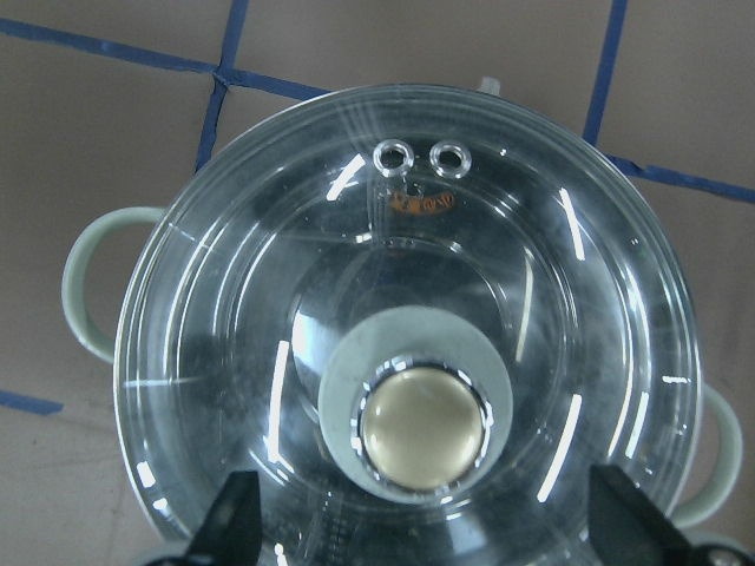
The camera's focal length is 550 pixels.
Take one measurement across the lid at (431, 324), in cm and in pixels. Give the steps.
True span: about 23.3 cm
Opposite edges: (119, 327), (692, 323)
Apparent span = sqrt((692 - 119)^2 + (327 - 323)^2) = 573 px
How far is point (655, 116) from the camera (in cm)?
35.2
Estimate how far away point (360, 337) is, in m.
0.184
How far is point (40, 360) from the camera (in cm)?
35.3
